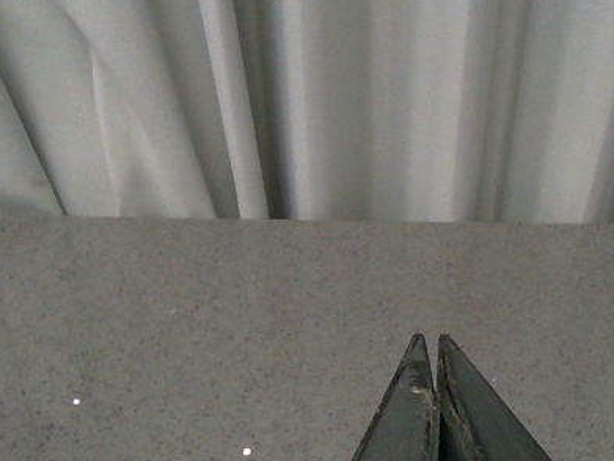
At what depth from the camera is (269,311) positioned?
51.9 cm

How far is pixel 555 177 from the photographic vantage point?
23.77 inches

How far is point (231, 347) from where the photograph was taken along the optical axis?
488mm

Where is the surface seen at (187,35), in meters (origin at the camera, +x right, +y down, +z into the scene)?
(-0.107, -0.177, 0.570)

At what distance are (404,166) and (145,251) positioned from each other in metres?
0.266

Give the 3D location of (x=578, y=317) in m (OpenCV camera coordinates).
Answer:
(0.221, 0.071, 0.493)

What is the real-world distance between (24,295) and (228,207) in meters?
0.207

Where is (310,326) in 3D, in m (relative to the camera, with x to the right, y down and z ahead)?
(0.003, 0.077, 0.502)

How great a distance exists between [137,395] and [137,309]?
9.5 cm

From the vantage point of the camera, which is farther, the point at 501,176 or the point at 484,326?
the point at 501,176

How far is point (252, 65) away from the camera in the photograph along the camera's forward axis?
0.581m

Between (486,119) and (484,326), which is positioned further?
(486,119)

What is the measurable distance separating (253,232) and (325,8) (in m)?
0.222

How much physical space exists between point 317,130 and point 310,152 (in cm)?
2.3

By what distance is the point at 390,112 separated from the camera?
61.5 centimetres

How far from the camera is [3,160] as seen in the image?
612 millimetres

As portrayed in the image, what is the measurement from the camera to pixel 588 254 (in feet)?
1.842

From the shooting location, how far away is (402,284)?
539mm

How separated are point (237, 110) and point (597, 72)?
1.055ft

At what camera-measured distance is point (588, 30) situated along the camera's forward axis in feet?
1.679

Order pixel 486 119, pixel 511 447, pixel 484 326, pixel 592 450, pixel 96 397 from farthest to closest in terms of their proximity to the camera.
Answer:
pixel 486 119
pixel 484 326
pixel 96 397
pixel 592 450
pixel 511 447

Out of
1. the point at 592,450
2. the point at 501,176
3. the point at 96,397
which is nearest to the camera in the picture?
the point at 592,450

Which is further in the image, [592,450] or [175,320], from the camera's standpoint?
[175,320]
